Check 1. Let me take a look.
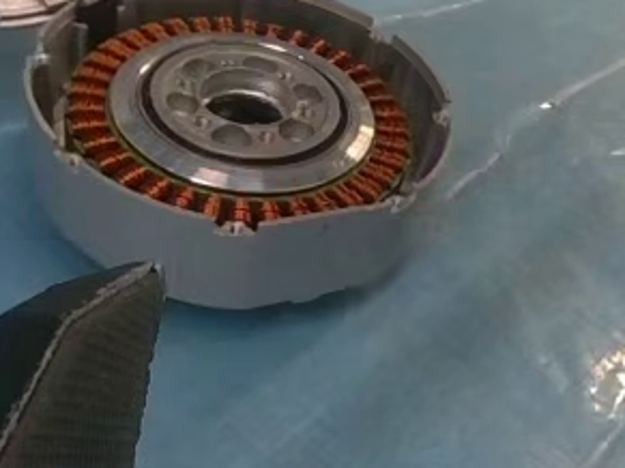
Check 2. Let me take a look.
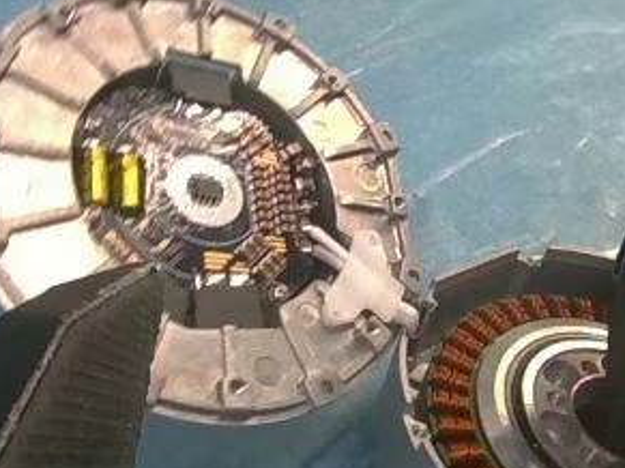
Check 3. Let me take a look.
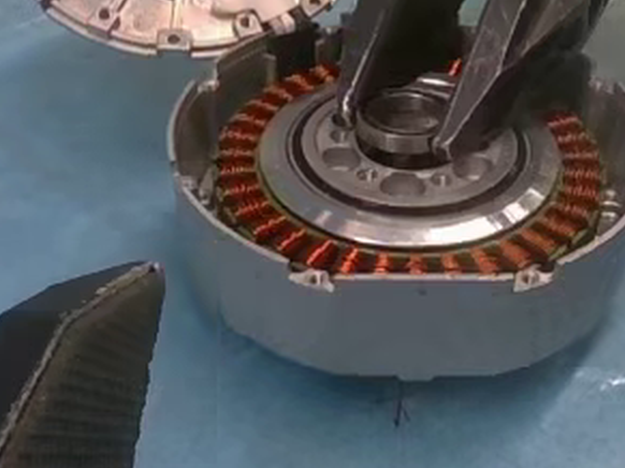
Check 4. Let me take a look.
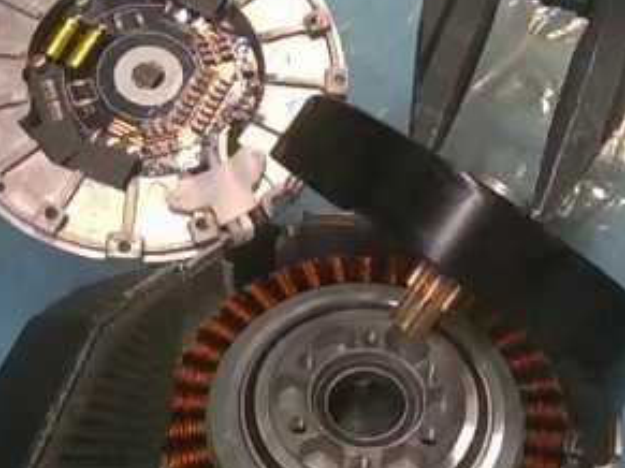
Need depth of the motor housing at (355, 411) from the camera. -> roughly 6.4 in
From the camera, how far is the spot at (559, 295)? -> roughly 5.2 in
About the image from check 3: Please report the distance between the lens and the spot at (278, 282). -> roughly 5.5 in
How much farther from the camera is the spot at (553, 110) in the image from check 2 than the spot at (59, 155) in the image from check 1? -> 5.9 in
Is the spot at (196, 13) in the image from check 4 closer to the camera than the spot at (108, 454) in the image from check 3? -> no
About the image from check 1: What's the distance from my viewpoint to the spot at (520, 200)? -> roughly 9.3 in
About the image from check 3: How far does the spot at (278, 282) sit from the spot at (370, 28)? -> roughly 2.5 in
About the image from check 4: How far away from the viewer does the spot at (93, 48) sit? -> roughly 7.7 in
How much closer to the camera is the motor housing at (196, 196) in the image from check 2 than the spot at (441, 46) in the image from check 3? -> 1.2 in
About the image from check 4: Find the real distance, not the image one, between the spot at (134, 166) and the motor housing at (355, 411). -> roughly 2.9 in
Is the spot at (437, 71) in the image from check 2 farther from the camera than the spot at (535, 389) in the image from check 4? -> yes
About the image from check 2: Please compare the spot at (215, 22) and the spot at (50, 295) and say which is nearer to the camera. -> the spot at (50, 295)
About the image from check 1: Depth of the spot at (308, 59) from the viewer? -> roughly 8.0 in
